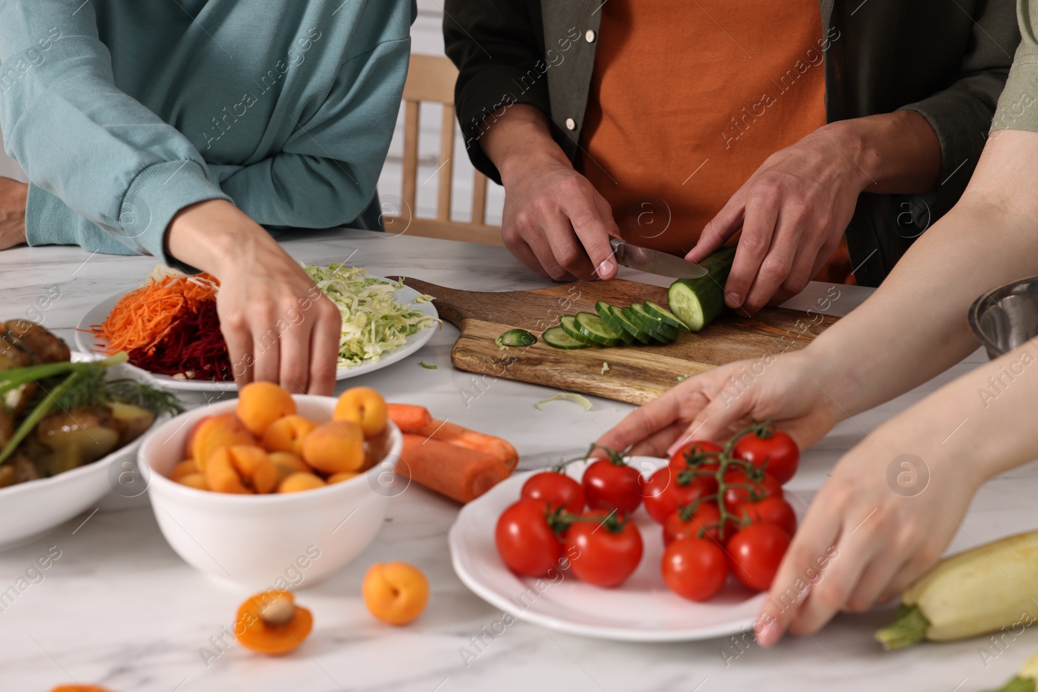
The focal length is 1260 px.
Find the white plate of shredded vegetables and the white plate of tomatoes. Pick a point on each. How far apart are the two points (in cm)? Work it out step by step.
White plate of shredded vegetables: pixel (359, 306), depth ~ 107.8 cm
White plate of tomatoes: pixel (625, 552), depth ~ 75.5 cm
Gap in the image plane ~ 25.5 cm
Depth gap = 107.8 - 75.5 = 32.3 cm
Distance = sqrt(gap in the image plane**2 + depth gap**2) = sqrt(25.5**2 + 32.3**2) = 41.2 cm
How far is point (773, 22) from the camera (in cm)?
125.2
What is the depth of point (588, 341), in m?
1.084
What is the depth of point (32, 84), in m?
1.039
